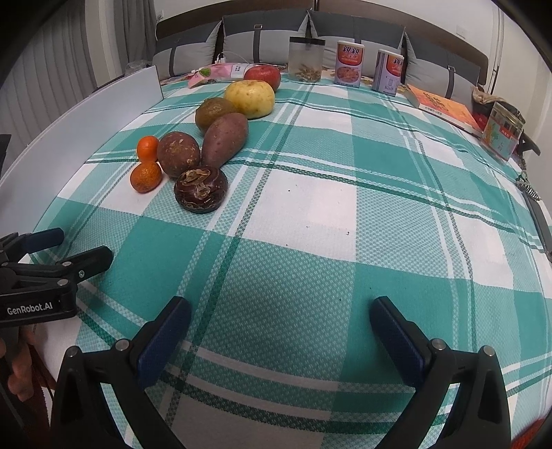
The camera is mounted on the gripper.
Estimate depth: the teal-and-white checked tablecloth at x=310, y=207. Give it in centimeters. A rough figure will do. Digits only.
15
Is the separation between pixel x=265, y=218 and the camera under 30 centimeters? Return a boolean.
True
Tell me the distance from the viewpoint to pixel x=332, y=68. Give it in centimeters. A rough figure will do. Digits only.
90
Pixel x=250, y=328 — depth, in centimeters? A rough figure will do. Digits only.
10
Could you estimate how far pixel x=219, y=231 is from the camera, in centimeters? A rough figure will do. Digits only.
14
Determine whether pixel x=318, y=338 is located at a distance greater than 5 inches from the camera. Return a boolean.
False
